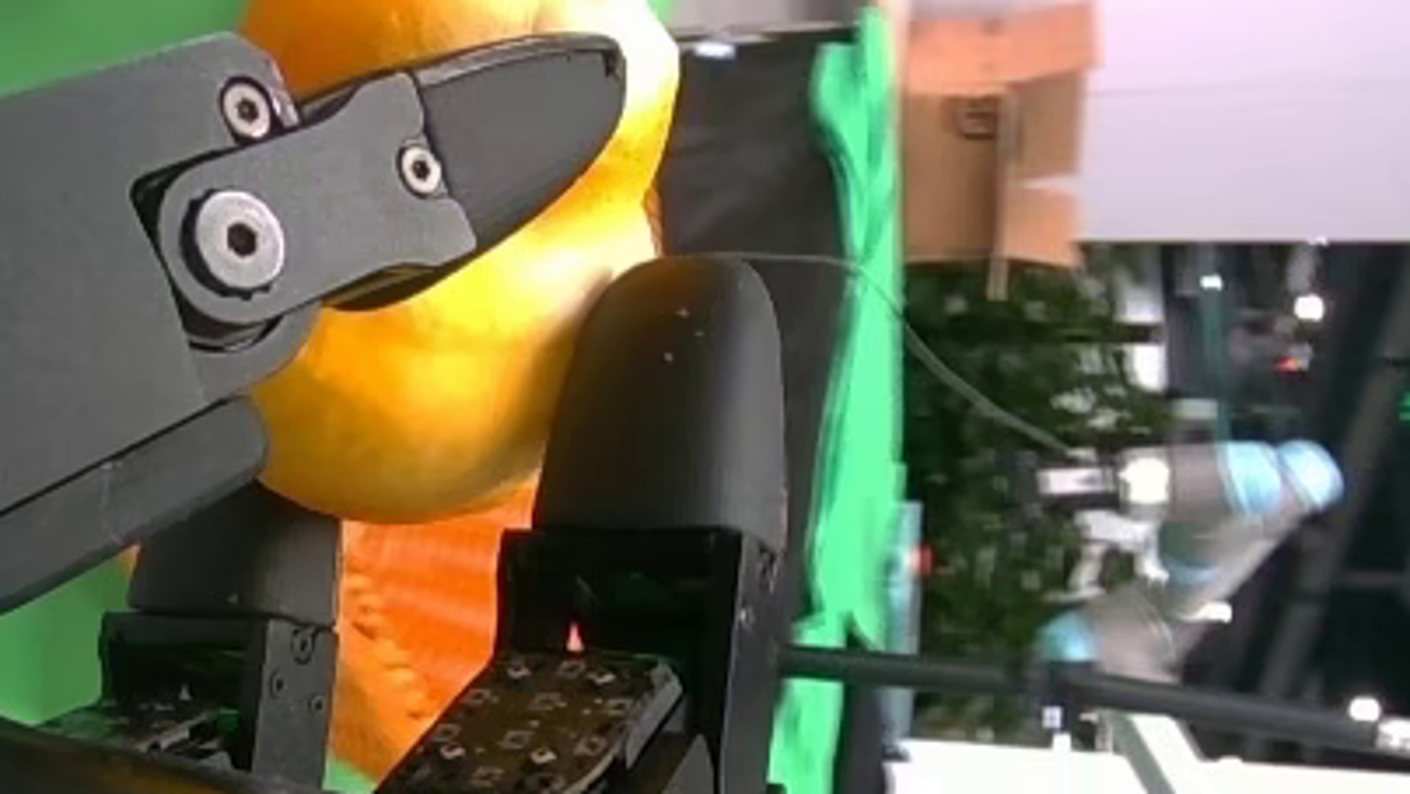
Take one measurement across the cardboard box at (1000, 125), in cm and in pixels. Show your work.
True span ≈ 43.2 cm
Edges: (1000, 12), (1000, 267)
Span in the image = 267 - 12 = 255 px
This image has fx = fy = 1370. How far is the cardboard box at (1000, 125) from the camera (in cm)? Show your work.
Distance = focal length · true span / span in the image = 1370 · 43.2 / 255 = 232.1 cm
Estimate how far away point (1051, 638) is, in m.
1.645
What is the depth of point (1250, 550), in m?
1.332
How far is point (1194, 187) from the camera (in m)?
2.594
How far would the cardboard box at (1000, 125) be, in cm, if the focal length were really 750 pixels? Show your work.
Distance = focal length · true span / span in the image = 750 · 43.2 / 255 = 127.1 cm
